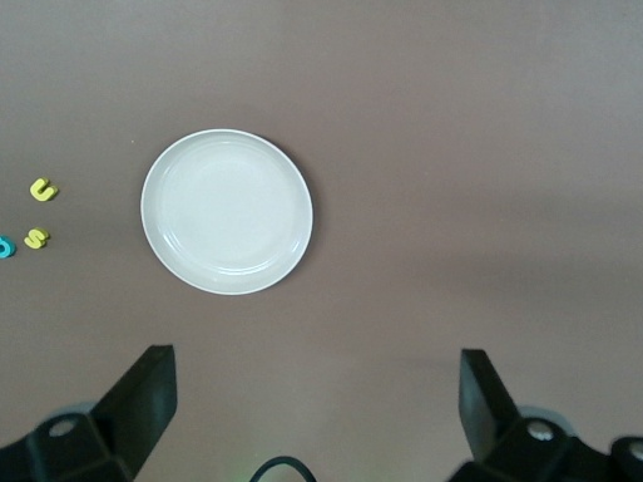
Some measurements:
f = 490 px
Query: From this vantage point, how far off is the beige plate at (227, 211)?
Result: 0.579 m
Query: Left or right: where is the beige plate at (227, 211) relative to the jaws?
Result: Left
